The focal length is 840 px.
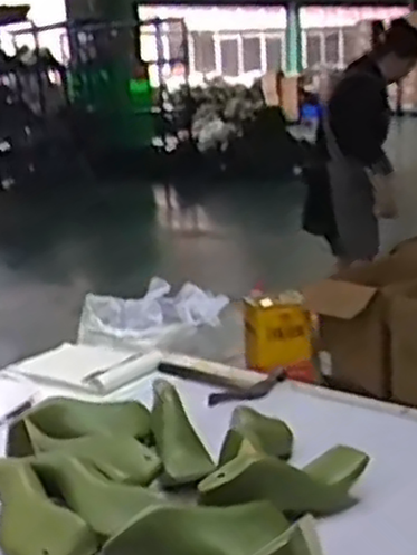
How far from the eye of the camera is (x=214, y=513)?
86.9 cm

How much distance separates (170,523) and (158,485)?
24.4 cm

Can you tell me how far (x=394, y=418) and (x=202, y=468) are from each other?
1.007 ft

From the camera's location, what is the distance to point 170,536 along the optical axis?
0.839m

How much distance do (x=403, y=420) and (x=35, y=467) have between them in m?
0.516

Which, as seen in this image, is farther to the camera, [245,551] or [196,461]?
[196,461]

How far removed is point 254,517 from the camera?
35.50 inches

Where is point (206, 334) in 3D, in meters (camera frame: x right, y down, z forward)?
(-0.005, 0.131, 1.907)

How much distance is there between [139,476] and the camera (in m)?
1.046

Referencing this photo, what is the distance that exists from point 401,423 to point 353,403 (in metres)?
0.089

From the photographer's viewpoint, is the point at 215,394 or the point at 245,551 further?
the point at 215,394

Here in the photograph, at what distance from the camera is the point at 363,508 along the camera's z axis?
1.016m

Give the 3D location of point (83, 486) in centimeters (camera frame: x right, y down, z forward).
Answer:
(-15.3, 25.7, 100.9)

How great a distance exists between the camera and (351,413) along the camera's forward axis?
1.248 meters

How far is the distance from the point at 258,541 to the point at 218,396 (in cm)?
47.5

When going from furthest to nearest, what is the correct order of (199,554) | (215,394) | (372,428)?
(215,394)
(372,428)
(199,554)

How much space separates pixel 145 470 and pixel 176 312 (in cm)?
98.6

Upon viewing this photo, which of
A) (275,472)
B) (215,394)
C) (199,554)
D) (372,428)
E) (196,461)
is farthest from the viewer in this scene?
(215,394)

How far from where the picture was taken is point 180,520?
84.2 cm

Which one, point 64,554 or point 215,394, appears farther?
point 215,394

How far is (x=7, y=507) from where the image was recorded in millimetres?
987

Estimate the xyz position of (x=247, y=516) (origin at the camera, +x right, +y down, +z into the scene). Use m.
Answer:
(0.043, 0.258, 0.895)

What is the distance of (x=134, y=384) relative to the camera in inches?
55.14
